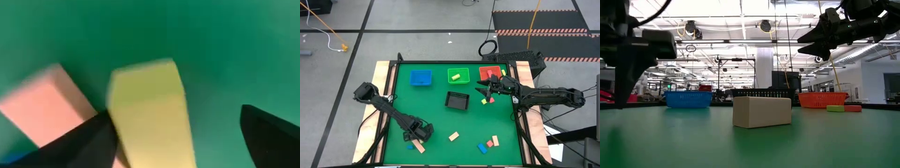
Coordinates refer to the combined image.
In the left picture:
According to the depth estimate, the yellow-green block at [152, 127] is 8.8 centimetres from the camera.
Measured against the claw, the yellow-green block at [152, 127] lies left.
